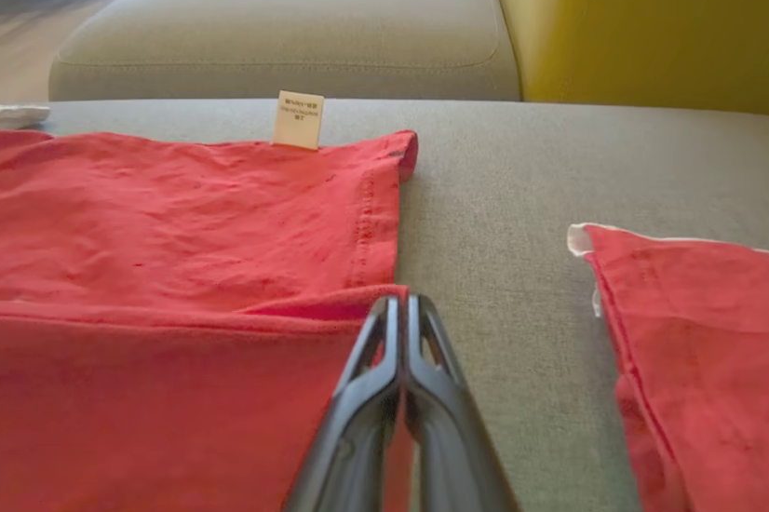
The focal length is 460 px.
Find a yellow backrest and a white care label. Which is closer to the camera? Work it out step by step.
Yellow backrest: pixel (712, 3), depth ~ 39.2 cm
White care label: pixel (298, 113), depth ~ 26.6 cm
Comparison: 26.6 < 39.2
Answer: white care label
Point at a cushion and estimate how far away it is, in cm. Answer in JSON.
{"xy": [335, 1], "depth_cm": 55.0}
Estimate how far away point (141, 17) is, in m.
0.536
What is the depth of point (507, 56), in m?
0.531
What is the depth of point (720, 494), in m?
0.096
